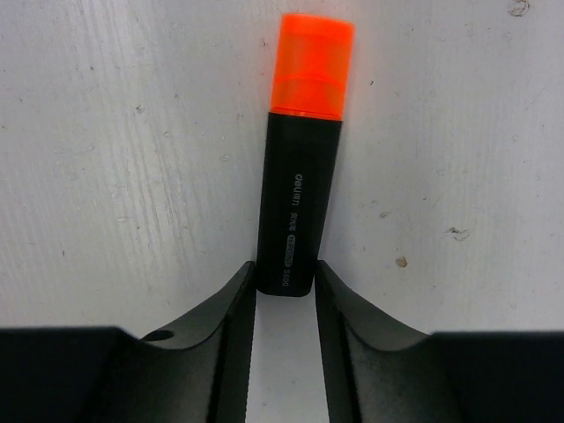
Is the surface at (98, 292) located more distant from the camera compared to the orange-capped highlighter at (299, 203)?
Yes.

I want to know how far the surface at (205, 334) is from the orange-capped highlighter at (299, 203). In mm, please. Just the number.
69

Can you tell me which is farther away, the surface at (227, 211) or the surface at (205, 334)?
surface at (227, 211)

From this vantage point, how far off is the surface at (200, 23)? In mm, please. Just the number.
123

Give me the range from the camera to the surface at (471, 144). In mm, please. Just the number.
141

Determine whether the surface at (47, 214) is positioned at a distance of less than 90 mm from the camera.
No.

